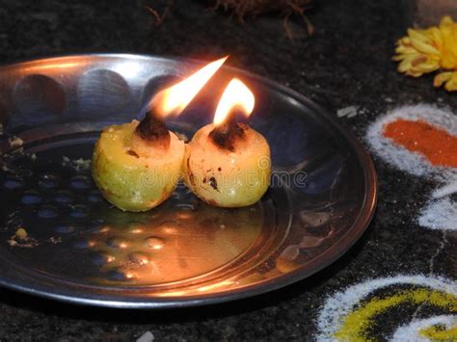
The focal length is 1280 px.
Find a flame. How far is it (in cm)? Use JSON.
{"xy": [185, 90], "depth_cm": 49.0}
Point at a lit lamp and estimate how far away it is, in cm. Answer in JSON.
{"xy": [147, 149], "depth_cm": 46.6}
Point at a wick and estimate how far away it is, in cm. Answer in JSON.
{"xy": [153, 129], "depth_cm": 46.3}
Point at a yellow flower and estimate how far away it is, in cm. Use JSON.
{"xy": [418, 52], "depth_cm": 60.9}
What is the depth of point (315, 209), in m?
0.478
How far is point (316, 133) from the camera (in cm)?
50.9
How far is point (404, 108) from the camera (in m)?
0.585
